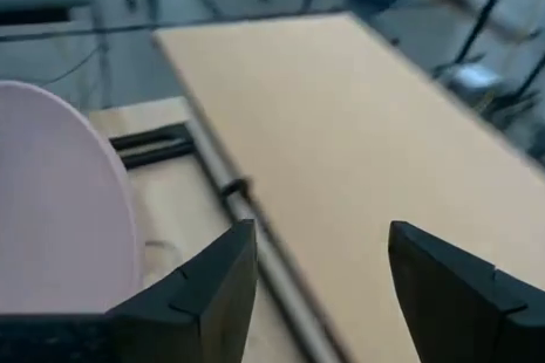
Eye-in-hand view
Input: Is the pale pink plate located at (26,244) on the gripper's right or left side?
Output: Going by the photo, left.
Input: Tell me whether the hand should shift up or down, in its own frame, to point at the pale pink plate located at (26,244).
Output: Go down.
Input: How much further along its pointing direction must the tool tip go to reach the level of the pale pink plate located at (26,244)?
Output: Close to 0.129 meters.
